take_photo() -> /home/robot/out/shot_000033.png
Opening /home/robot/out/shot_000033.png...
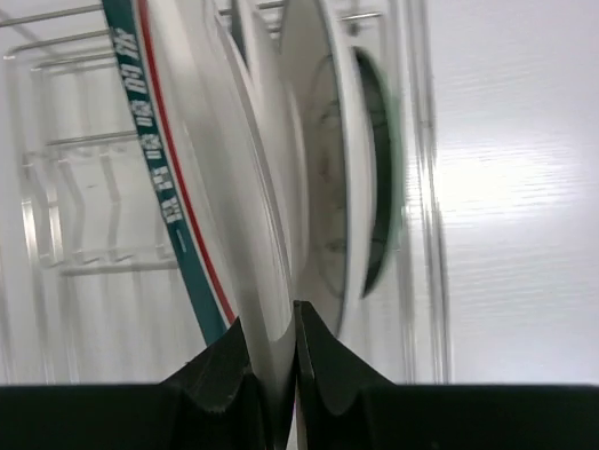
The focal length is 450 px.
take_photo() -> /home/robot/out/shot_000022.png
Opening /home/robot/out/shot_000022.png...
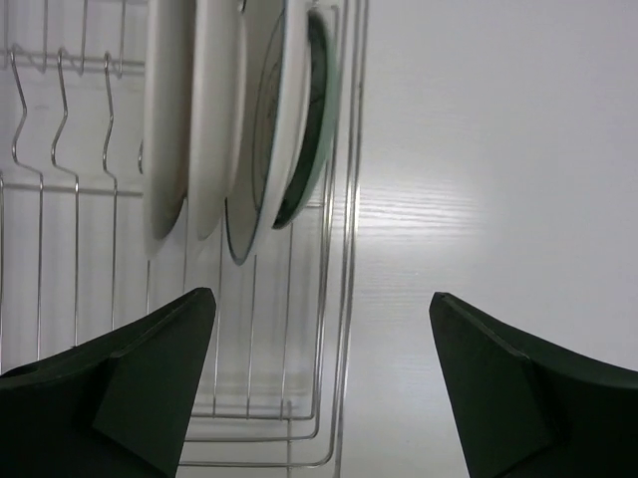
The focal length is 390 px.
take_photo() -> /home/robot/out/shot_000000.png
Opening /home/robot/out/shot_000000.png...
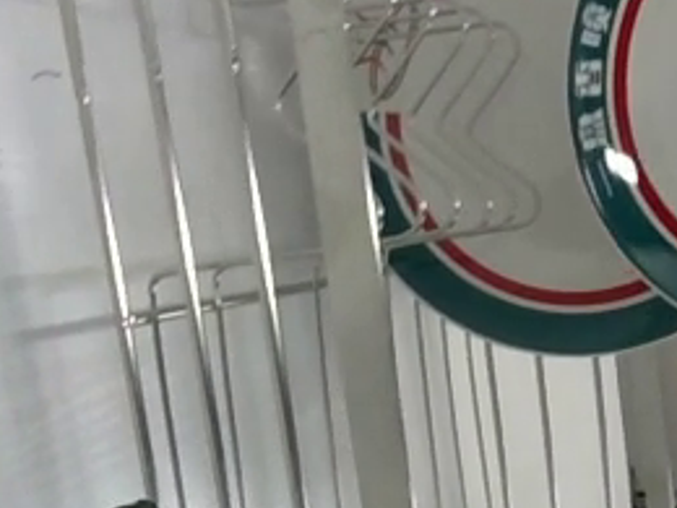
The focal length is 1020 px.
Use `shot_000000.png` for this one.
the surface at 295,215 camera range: 424 mm
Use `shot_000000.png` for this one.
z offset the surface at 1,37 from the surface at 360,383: 67 mm
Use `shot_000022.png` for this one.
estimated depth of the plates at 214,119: 177 mm
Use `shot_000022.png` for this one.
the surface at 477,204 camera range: 375 mm
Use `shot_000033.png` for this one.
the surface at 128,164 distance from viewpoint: 380 mm
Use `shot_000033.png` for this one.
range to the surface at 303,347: 98 mm
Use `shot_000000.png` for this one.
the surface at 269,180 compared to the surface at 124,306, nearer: the surface at 124,306
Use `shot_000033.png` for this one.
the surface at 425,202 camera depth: 355 mm
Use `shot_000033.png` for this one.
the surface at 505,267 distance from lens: 348 mm
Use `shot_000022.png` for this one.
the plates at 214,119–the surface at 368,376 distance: 287 mm
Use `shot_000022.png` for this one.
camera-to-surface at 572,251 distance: 387 mm
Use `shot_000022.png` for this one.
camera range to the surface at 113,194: 350 mm
